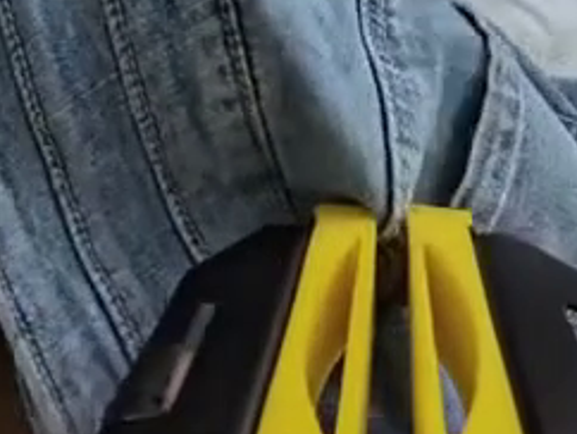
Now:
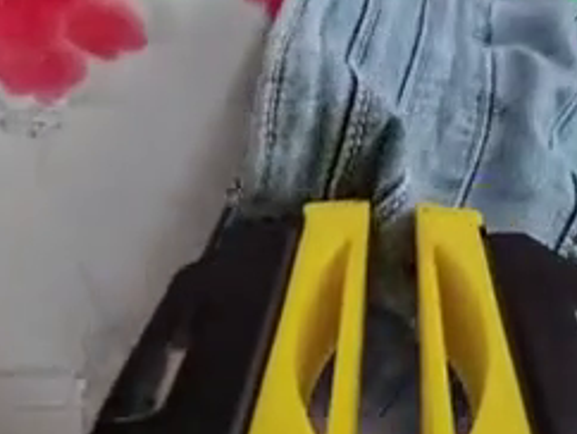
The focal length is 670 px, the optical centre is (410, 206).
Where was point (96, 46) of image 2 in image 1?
out of view
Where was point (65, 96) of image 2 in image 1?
out of view
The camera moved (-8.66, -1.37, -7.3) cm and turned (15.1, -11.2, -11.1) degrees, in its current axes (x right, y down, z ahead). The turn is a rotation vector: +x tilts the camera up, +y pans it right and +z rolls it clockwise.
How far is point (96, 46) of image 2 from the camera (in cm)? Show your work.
Same point in image 1: out of view, so can't triangulate
Estimated depth ≈ 32.1 cm
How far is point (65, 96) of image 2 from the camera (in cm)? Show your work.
Same point in image 1: out of view, so can't triangulate
Estimated depth ≈ 30.2 cm
